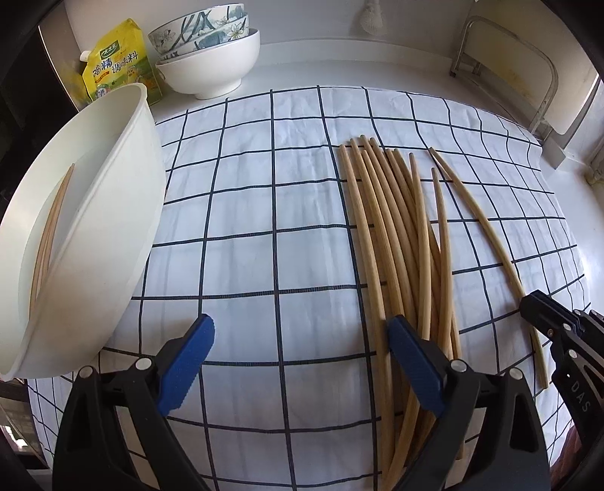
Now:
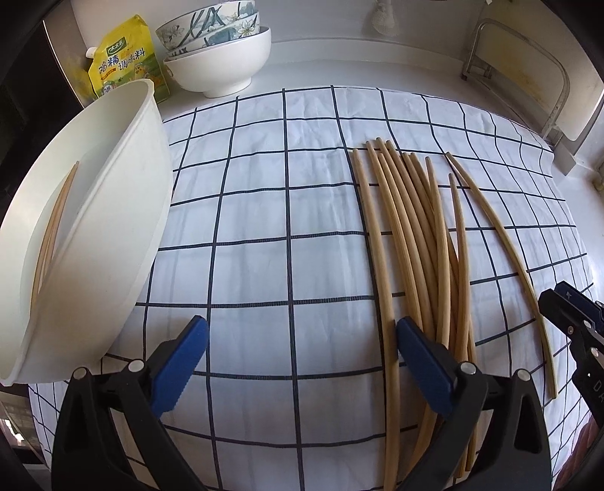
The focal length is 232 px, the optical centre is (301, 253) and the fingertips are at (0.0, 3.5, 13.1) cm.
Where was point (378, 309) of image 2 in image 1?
[360, 298]
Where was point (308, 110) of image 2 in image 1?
[295, 110]
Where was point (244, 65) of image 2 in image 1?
[234, 67]
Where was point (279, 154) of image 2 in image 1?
[266, 153]
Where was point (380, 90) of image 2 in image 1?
[365, 89]
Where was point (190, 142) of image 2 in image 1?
[181, 143]
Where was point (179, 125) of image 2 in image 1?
[172, 126]
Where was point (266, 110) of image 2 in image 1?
[255, 111]
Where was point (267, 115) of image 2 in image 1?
[255, 115]
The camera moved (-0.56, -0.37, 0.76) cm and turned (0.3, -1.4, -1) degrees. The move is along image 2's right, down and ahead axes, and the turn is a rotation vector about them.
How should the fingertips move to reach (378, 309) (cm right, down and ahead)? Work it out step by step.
Match in image 1: (360, 298)
Lens distortion: too large to triangulate
Depth ≈ 11.7 cm
Right of the camera ≈ 4.1 cm
Down from the camera ≈ 3.0 cm
Offset = (right, down, depth) - fingertips = (4.1, 3.0, 11.7) - (0.0, 3.5, 13.1) = (4.1, -0.5, -1.4) cm
Would closing now pinch that exact spot? maybe
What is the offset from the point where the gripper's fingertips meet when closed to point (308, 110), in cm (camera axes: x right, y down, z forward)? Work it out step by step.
Match in image 1: (295, 110)
Lens distortion: too large to triangulate
Depth ≈ 18.2 cm
Right of the camera ≈ 0.6 cm
Down from the camera ≈ -13.0 cm
Offset = (right, down, depth) - fingertips = (0.6, -13.0, 18.2) - (0.0, 3.5, 13.1) = (0.6, -16.5, 5.1) cm
Would closing now pinch that exact spot? no
